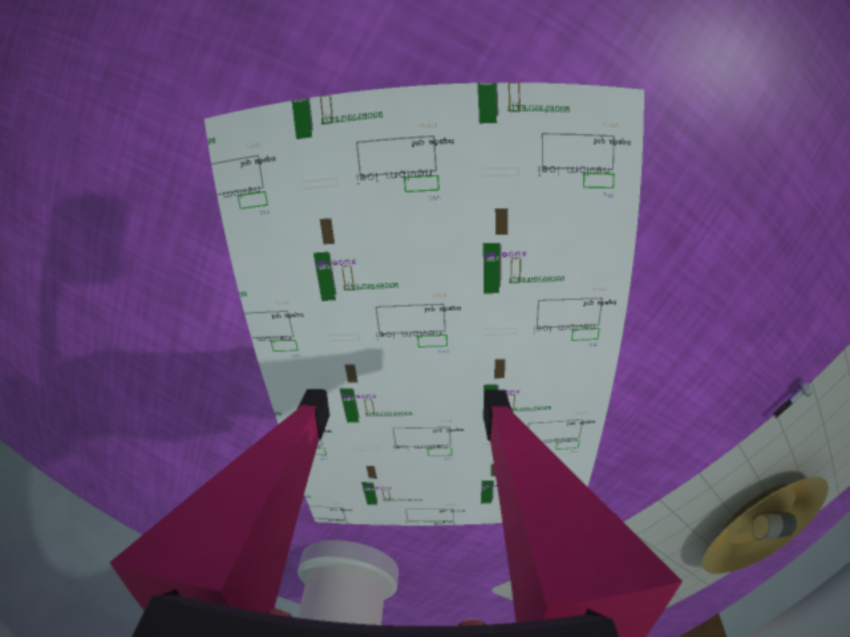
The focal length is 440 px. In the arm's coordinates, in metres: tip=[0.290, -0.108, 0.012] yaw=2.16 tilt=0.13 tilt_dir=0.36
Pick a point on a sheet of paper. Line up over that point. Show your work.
Sheet of paper: at (433, 278)
Where the gripper would land: (415, 320)
Gap right in the picture ≈ 0.010 m
Gap up in the picture ≈ 0.024 m
Picture right, in the arm's axes = (cos(yaw), sin(yaw)) = (cos(2.16), sin(2.16)) = (-0.556, 0.831)
Picture up, in the arm's axes = (-sin(yaw), cos(yaw)) = (-0.831, -0.556)
Move = gap right × picture right + gap up × picture up = 0.010 × (-0.556, 0.831) + 0.024 × (-0.831, -0.556) = (-0.026, -0.005) m
Target = tip + move = (0.290, -0.108) + (-0.026, -0.005) = (0.264, -0.113) m
Distance to move = √((-0.026)² + (-0.005)²) = 0.026 m
Lined up already (within 0.02 m)? 0.026 ≥ 0.02, so no
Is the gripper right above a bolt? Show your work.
Bolt: at (793, 397)
Where the gripper would land: (415, 320)
Gap right in the picture ≈ 0.276 m
Gap up in the picture ≈ -0.058 m
Picture right, in the arm's axes = (cos(yaw), sin(yaw)) = (cos(2.16), sin(2.16)) = (-0.556, 0.831)
Picture up, in the arm's axes = (-sin(yaw), cos(yaw)) = (-0.831, -0.556)
Move = gap right × picture right + gap up × picture up = 0.276 × (-0.556, 0.831) + (-0.058) × (-0.831, -0.556) = (-0.105, 0.262) m
Target = tip + move = (0.290, -0.108) + (-0.105, 0.262) = (0.185, 0.154) m
Distance to move = √((-0.105)² + 0.262²) = 0.282 m
Lined up (within 0.02 m)? 0.282 ≥ 0.02, so no
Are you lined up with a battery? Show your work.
Battery: at (773, 526)
Where the gripper would land: (415, 320)
Gap right in the picture ≈ 0.338 m
Gap up in the picture ≈ -0.208 m
Picture right, in the arm's axes = (cos(yaw), sin(yaw)) = (cos(2.16), sin(2.16)) = (-0.556, 0.831)
Picture up, in the arm's axes = (-sin(yaw), cos(yaw)) = (-0.831, -0.556)
Move = gap right × picture right + gap up × picture up = 0.338 × (-0.556, 0.831) + (-0.208) × (-0.831, -0.556) = (-0.015, 0.397) m
Target = tip + move = (0.290, -0.108) + (-0.015, 0.397) = (0.275, 0.289) m
Distance to move = √((-0.015)² + 0.397²) = 0.397 m
Lined up (within 0.02 m)? 0.397 ≥ 0.02, so no
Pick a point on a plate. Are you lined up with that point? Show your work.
Plate: at (740, 538)
Where the gripper would land: (415, 320)
Gap right in the picture ≈ 0.330 m
Gap up in the picture ≈ -0.252 m
Picture right, in the arm's axes = (cos(yaw), sin(yaw)) = (cos(2.16), sin(2.16)) = (-0.556, 0.831)
Picture up, in the arm's axes = (-sin(yaw), cos(yaw)) = (-0.831, -0.556)
Move = gap right × picture right + gap up × picture up = 0.330 × (-0.556, 0.831) + (-0.252) × (-0.831, -0.556) = (0.026, 0.414) m
Target = tip + move = (0.290, -0.108) + (0.026, 0.414) = (0.316, 0.306) m
Distance to move = √(0.026² + 0.414²) = 0.415 m
Lined up (within 0.02 m)? 0.415 ≥ 0.02, so no
